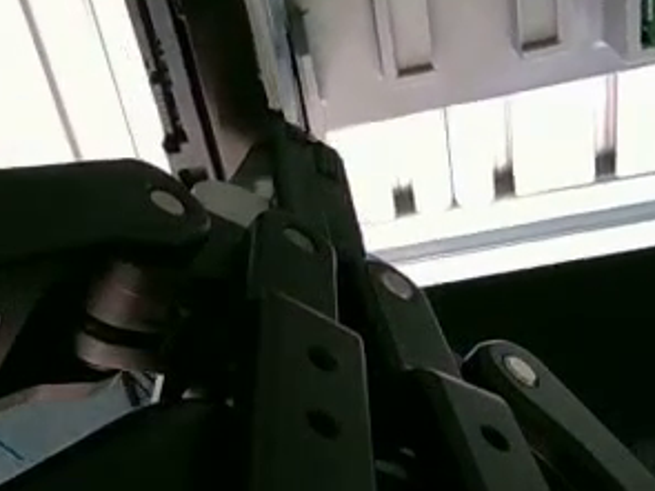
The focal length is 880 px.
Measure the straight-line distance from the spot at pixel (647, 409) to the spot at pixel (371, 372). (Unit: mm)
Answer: About 1097 mm.
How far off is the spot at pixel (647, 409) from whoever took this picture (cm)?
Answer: About 112.3 cm.
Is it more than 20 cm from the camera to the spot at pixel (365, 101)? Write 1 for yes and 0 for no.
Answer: 1
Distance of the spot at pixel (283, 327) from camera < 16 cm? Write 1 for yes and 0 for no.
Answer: 1
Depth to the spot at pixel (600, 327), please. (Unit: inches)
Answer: About 49.3 in.
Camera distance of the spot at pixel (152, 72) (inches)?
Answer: About 6.2 in.
